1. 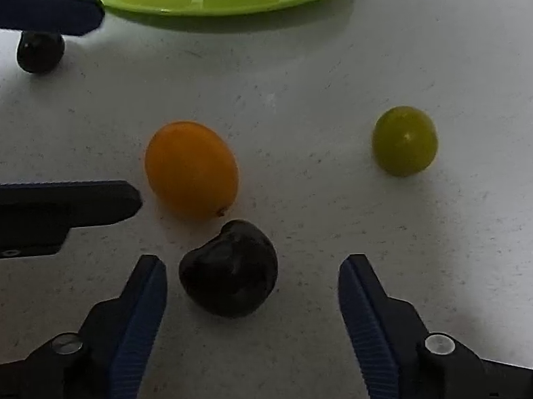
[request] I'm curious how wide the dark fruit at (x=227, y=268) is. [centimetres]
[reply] Approximately 3 cm.
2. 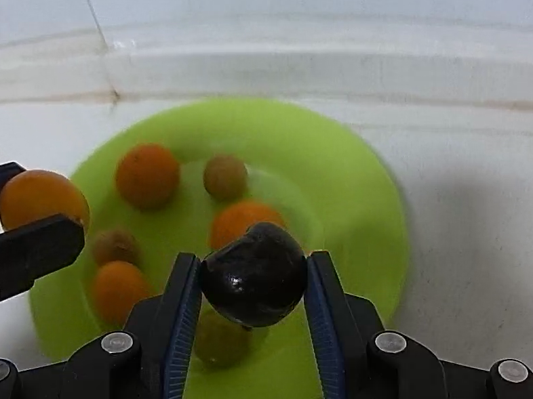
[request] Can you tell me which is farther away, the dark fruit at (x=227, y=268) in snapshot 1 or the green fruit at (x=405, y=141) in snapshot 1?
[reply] The green fruit, by depth.
